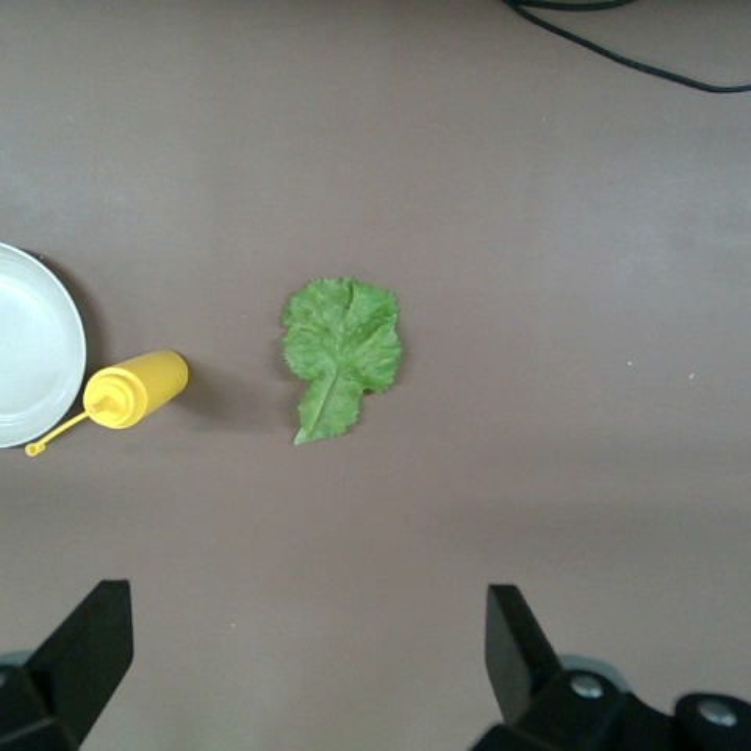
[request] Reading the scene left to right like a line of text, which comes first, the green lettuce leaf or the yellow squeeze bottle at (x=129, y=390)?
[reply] the yellow squeeze bottle
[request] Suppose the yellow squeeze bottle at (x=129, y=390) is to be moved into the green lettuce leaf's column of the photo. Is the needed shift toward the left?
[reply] no
